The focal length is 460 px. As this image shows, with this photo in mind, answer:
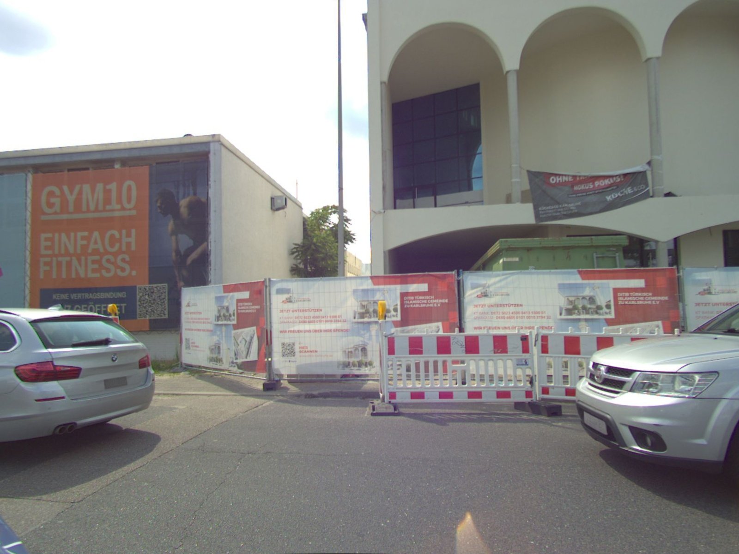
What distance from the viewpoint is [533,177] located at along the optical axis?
1532 centimetres

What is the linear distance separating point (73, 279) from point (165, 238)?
12.9 feet

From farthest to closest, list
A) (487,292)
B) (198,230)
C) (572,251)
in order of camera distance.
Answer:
(198,230) > (572,251) > (487,292)

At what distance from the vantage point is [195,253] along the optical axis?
16138mm

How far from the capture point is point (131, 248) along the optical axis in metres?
16.4

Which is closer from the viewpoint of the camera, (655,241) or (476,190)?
(655,241)

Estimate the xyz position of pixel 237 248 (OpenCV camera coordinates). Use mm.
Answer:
(-5030, -1057, 17245)

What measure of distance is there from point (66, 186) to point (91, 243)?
2.44 metres

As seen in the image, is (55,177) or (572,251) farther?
(55,177)

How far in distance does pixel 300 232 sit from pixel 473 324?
68.4 ft

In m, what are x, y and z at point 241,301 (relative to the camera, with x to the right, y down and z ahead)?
(-2.53, 0.48, 8.97)

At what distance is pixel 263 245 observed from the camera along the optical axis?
2025 centimetres

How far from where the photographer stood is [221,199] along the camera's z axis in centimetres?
1592

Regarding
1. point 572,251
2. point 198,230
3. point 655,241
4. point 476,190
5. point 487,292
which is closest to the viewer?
point 487,292

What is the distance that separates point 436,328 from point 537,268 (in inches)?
77.3

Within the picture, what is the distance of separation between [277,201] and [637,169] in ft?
46.7

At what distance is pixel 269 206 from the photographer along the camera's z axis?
69.9ft

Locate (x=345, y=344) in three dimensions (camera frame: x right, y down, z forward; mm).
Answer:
(-432, 1182, 8278)

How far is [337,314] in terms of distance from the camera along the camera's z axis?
27.3 feet

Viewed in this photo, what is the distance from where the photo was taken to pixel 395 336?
6.61 m

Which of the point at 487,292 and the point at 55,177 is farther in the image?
the point at 55,177

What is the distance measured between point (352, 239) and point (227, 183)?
12956 millimetres

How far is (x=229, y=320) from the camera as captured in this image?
9.28 metres
